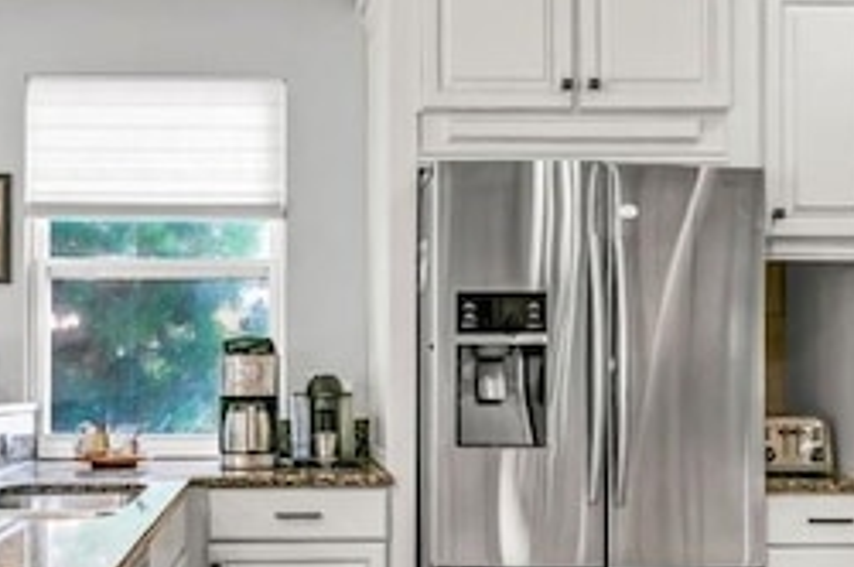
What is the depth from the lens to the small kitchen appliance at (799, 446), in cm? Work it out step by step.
Edge pixels: (764, 446), (834, 446)
Physical size across the line of sight ≈ 20.8 cm
Apparent size = 834 − 764 = 70 px
Focal length ≈ 1040 px
Depth = focal length × physical size ÷ apparent size = 1040 × 20.8 ÷ 70 = 309.0 cm
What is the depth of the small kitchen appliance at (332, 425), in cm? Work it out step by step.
Edge pixels: (326, 374), (333, 466)
Physical size across the line of sight ≈ 29.3 cm
Apparent size = √((333 − 326)² + (466 − 374)²) = 92 px
Depth = focal length × physical size ÷ apparent size = 1040 × 29.3 ÷ 92 = 331.2 cm
